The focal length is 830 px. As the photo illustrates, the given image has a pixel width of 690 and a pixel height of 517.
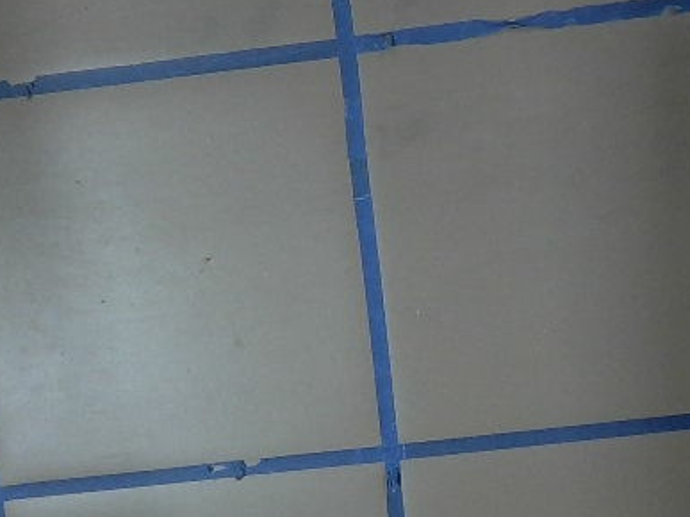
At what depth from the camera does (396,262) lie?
482 mm

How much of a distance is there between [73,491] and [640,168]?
39.0 cm

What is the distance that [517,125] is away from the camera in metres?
0.467

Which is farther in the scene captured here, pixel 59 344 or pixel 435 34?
pixel 59 344

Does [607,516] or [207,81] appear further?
[607,516]

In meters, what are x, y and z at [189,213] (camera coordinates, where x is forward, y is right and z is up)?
(0.481, -0.090, 0.026)

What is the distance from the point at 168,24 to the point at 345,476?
0.935 ft

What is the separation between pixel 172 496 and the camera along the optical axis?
0.511 meters

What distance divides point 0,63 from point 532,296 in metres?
0.331

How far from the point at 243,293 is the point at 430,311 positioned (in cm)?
11.1

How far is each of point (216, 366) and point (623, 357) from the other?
0.241 m

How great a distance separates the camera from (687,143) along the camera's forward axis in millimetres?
466

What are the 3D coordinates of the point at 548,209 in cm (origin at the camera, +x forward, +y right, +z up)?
(47.5, 11.6, 2.8)

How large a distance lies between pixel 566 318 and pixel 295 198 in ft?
0.568

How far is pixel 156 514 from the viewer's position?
0.514m

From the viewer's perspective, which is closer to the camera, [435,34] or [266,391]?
[435,34]

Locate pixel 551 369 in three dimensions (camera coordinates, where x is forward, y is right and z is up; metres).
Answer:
(0.491, 0.123, -0.066)

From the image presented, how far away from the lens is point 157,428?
0.504 meters

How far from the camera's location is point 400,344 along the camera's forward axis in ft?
1.610

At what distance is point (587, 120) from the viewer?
466 mm

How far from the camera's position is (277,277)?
0.486 metres
